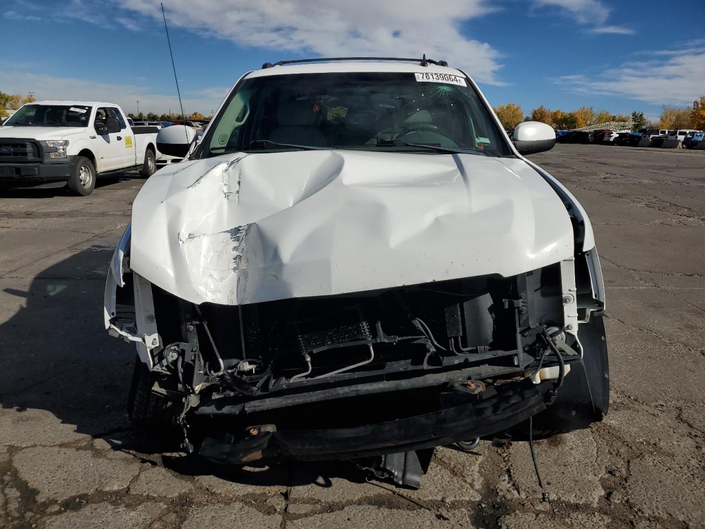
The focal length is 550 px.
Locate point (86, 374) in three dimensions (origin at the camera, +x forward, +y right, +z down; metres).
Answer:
(3.58, -1.73, 0.71)

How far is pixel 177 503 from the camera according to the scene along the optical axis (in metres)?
2.39

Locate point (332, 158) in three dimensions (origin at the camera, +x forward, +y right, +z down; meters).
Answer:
(2.69, -0.10, -0.52)

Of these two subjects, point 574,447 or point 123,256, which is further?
point 574,447

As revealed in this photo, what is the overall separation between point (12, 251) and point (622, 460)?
6.97 meters

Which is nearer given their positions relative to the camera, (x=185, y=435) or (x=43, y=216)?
(x=185, y=435)

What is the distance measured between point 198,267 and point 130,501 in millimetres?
1100

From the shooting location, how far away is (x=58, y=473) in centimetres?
257

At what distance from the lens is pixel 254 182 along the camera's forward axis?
2.56m

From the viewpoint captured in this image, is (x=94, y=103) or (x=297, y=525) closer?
(x=297, y=525)

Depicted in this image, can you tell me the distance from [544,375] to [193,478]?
1.65m

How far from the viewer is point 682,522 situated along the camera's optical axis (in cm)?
222

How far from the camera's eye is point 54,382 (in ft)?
11.4

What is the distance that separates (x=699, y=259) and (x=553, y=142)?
3.63 m

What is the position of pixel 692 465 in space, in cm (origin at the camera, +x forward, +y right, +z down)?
(257, 159, 94)

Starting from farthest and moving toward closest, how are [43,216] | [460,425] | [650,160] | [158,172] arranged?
1. [650,160]
2. [43,216]
3. [158,172]
4. [460,425]

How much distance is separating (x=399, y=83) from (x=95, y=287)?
3.53 meters

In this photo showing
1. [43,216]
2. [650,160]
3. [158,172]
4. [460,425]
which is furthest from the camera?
[650,160]

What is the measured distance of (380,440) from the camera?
78.7 inches

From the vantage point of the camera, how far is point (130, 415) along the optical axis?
8.76 feet

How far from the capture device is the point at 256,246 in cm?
222

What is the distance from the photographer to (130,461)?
8.79 ft

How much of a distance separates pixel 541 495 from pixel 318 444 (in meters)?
1.09
